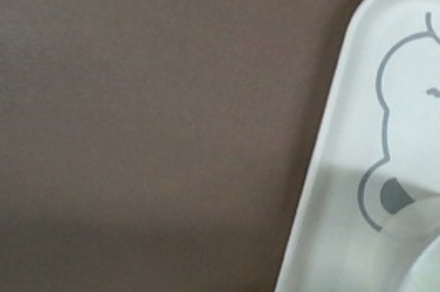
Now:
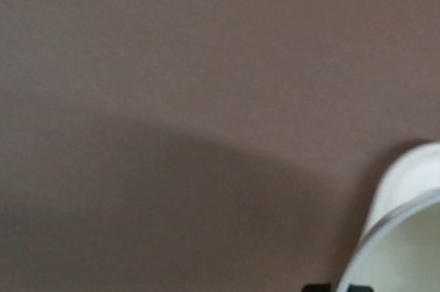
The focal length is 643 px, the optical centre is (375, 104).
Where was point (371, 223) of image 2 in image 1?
[338, 73]
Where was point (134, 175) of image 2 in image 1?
[49, 27]
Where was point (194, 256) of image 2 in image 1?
[128, 121]
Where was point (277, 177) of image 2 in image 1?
[222, 25]
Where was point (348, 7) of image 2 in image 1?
out of view
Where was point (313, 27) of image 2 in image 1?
out of view
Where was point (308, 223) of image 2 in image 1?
[264, 79]
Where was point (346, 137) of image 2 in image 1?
out of view
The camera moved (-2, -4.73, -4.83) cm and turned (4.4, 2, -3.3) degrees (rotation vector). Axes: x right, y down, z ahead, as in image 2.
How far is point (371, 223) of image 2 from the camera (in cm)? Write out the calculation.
Same point in image 1: (338, 73)
Lens distortion: small
With the camera's turn undone = (338, 73) rotated by (-4.4, -2, 3.3) degrees = (316, 120)
Shift in y = 120 - 223 = -103 px
Pixels from centre = 120 - 104 = 16 px
Depth = (focal length × move down - pixels from centre × move ahead) / shift = (643 × (-4.73) - 16 × (-4.83)) / (-103) = (-3041.39 - (-77.28)) / (-103) = -2964.11 / (-103) = 28.8 cm
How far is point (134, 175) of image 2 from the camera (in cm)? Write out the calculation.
Same point in image 1: (49, 27)
Lens distortion: small
With the camera's turn undone = (49, 27) rotated by (-4.4, -2, 3.3) degrees = (26, 56)
Shift in y = 56 - 175 = -119 px
Pixels from centre = 56 - 104 = -48 px
Depth = (focal length × move down - pixels from centre × move ahead) / shift = (643 × (-4.73) - (-48) × (-4.83)) / (-119) = (-3041.39 - 231.84) / (-119) = -3273.23 / (-119) = 27.5 cm
